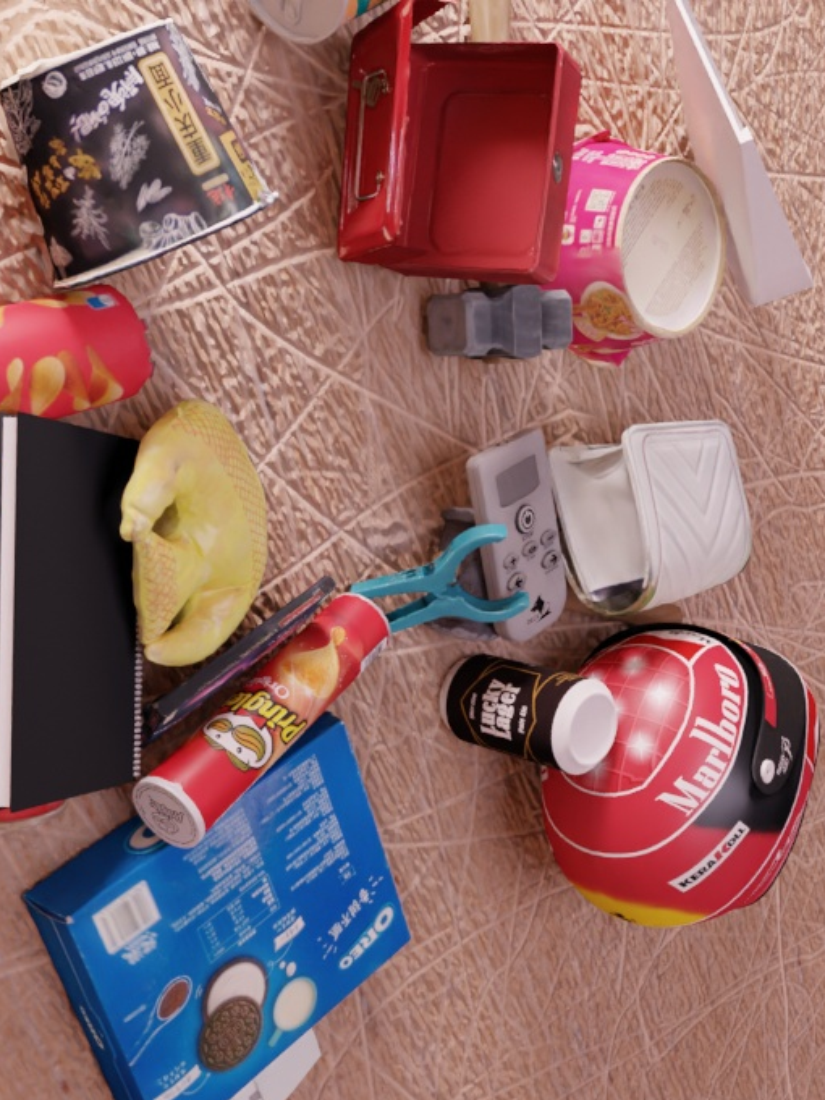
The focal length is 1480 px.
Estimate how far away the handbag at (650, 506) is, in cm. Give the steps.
Edge pixels: (561, 536), (745, 493)
Physical span across the line of sight ≈ 15.1 cm
Apparent span = √((745 - 561)² + (536 - 493)²) = 189 px
Distance from the camera = focal length × physical span / apparent span = 1480 × 15.1 / 189 = 118.2 cm
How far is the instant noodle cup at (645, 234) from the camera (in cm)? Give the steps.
Edge pixels: (609, 135), (609, 365)
Physical span across the line of sight ≈ 18.3 cm
Apparent span = 365 - 135 = 230 px
Distance from the camera = focal length × physical span / apparent span = 1480 × 18.3 / 230 = 117.8 cm
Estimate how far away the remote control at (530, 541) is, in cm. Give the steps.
Edge pixels: (503, 441), (534, 636)
Physical span across the line of sight ≈ 14.5 cm
Apparent span = √((534 - 503)² + (636 - 441)²) = 197 px
Distance from the camera = focal length × physical span / apparent span = 1480 × 14.5 / 197 = 108.9 cm
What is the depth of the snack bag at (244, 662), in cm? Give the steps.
Edge pixels: (143, 731), (335, 584)
Physical span across the line of sight ≈ 15.6 cm
Apparent span = √((335 - 143)² + (731 - 584)²) = 242 px
Distance from the camera = focal length × physical span / apparent span = 1480 × 15.6 / 242 = 95.4 cm
